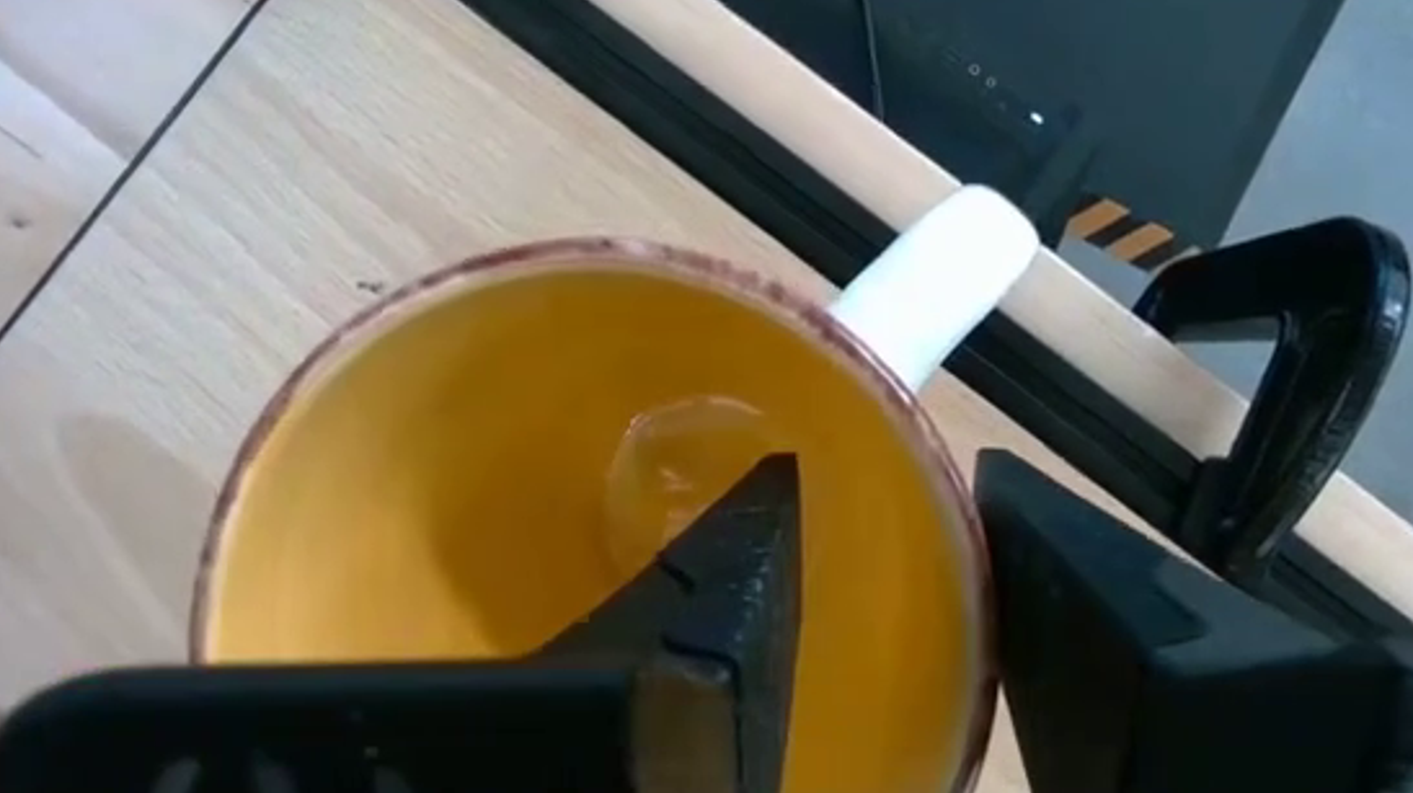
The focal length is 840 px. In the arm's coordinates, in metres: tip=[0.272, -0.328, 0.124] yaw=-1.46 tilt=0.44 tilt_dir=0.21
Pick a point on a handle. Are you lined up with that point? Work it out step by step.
Handle: at (1303, 288)
Going straight down, the gripper lands at: (874, 455)
Error right in the image ~ 0.109 m
Error up in the image ~ 0.041 m
Image right, in the arm's axes = (cos(yaw), sin(yaw)) = (cos(-1.46), sin(-1.46)) = (0.111, -0.994)
Image up, in the arm's axes = (-sin(yaw), cos(yaw)) = (0.994, 0.111)
Move = error right * image right + error up * image up = 0.109 * (0.111, -0.994) + 0.041 * (0.994, 0.111) = (0.053, -0.104) m
Goal = tip + move = (0.272, -0.328) + (0.053, -0.104) = (0.325, -0.432) m
Length of the move = sqrt(0.053**2 + (-0.104)**2) = 0.117 m
Lined up (within 0.02 m)? 0.117 >= 0.02, so no
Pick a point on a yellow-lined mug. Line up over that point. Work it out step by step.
Yellow-lined mug: at (499, 435)
Going straight down, the gripper lands at: (874, 455)
Error right in the image ~ -0.054 m
Error up in the image ~ 0.006 m
Image right, in the arm's axes = (cos(yaw), sin(yaw)) = (cos(-1.46), sin(-1.46)) = (0.111, -0.994)
Image up, in the arm's axes = (-sin(yaw), cos(yaw)) = (0.994, 0.111)
Move = error right * image right + error up * image up = -0.054 * (0.111, -0.994) + 0.006 * (0.994, 0.111) = (0.000, 0.054) m
Goal = tip + move = (0.272, -0.328) + (0.000, 0.054) = (0.272, -0.274) m
Length of the move = sqrt(0.000**2 + 0.054**2) = 0.054 m
Lined up to begin with (within 0.02 m)? 0.054 >= 0.02, so no
